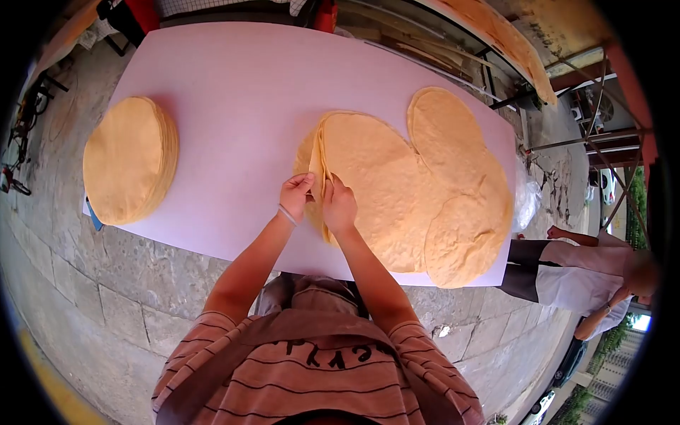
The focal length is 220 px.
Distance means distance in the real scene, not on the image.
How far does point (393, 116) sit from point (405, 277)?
0.50 meters

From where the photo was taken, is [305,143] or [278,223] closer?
[278,223]

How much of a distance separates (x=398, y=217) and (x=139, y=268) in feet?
5.38

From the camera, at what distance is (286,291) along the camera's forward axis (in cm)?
50.8

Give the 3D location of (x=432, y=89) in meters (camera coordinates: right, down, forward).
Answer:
(0.347, -0.453, 0.665)

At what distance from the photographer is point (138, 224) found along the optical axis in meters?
0.42

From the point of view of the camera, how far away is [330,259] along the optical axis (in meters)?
0.57

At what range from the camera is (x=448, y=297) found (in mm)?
1562

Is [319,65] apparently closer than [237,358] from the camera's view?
No

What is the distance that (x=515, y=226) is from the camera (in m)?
1.15

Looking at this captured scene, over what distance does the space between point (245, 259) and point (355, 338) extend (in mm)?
229

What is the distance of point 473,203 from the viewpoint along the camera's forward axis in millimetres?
695

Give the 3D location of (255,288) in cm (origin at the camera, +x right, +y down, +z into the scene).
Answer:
(-15.5, 14.1, 36.7)

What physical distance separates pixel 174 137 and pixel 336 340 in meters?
0.62

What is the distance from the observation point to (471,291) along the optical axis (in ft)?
5.38

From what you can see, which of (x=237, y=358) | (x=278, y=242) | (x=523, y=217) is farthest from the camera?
(x=523, y=217)

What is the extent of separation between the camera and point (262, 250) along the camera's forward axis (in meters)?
0.38

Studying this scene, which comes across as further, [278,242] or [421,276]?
[421,276]

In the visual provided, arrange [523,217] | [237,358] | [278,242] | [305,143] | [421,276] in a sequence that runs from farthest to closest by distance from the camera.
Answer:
1. [523,217]
2. [421,276]
3. [305,143]
4. [278,242]
5. [237,358]

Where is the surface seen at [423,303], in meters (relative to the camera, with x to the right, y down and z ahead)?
(0.660, 0.705, 1.521)

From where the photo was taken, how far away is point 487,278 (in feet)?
2.43

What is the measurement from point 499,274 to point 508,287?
1.858 ft

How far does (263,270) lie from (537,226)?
302.6 centimetres
